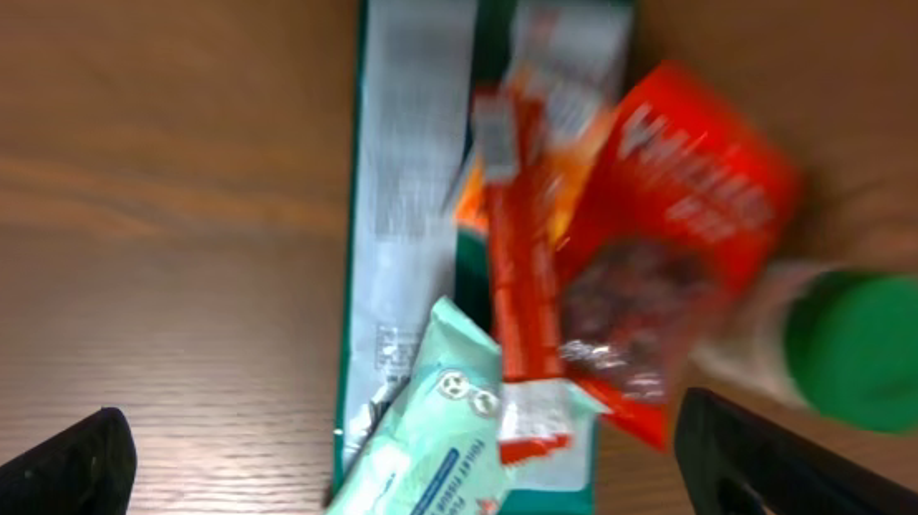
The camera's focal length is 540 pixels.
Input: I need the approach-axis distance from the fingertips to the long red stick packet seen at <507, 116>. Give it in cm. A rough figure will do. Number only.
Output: 16
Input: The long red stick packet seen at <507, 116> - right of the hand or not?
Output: yes
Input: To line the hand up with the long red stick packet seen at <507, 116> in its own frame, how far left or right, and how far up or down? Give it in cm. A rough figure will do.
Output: 5 to the right / 3 up
